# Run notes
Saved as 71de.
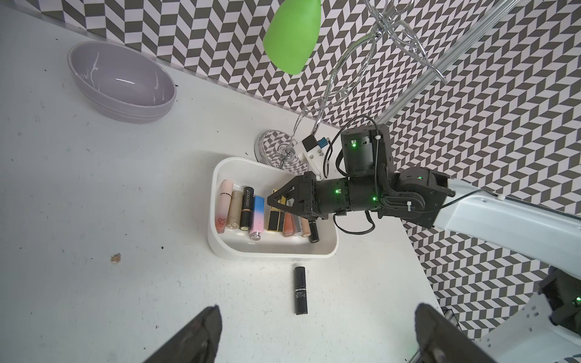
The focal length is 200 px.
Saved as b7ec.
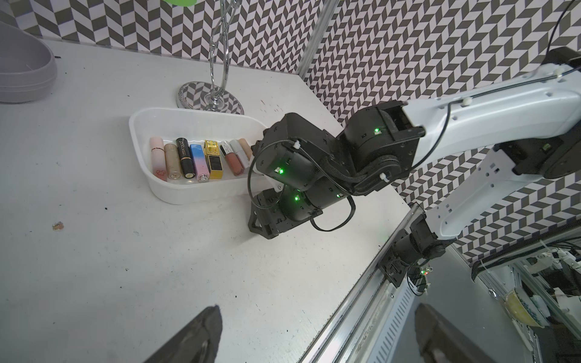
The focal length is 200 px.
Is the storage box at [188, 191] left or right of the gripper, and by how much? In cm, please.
Estimate: 19.2 centimetres to the left.
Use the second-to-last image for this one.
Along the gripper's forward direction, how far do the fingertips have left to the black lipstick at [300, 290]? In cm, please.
19.9 centimetres in the pointing direction.
